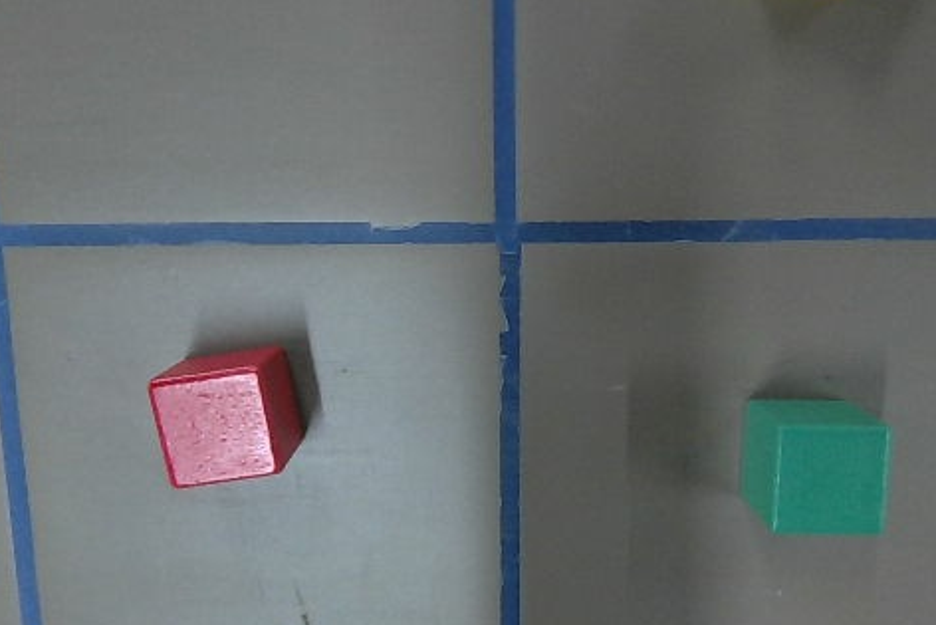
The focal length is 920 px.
The width across the green block at (814,453) works out to 2.5in.
The range from the camera to the green block at (814,453) is 15.5in.
